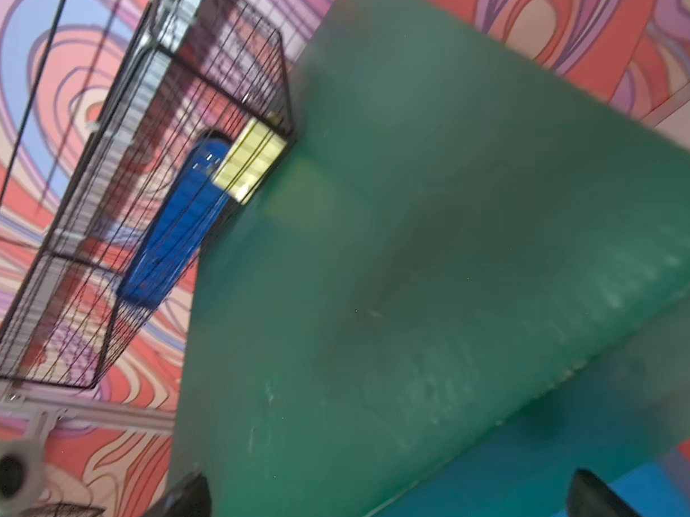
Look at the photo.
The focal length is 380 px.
Query: Estimate, in the real 3D scene, the distance from point <272, 213> to point <217, 179>.
(A) 2.1in (B) 0.5in (C) 1.0in (D) 0.2in
Result: (A)
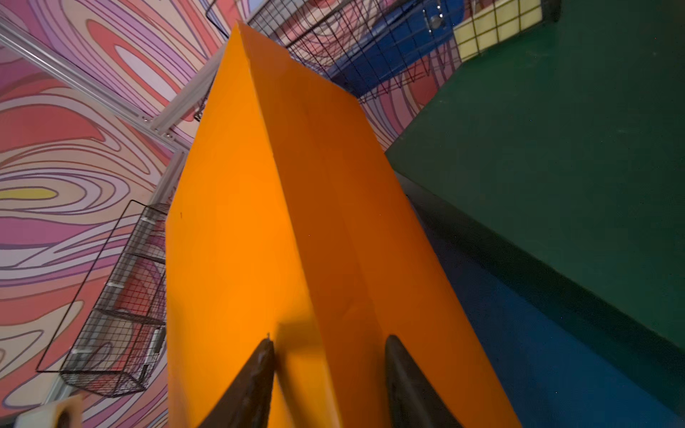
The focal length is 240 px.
Query: Estimate, in the real 3D scene, the distance from point <199, 168> to point <489, 104>.
(A) 8.8in (B) 5.3in (C) 3.2in (D) 14.6in
Result: (A)
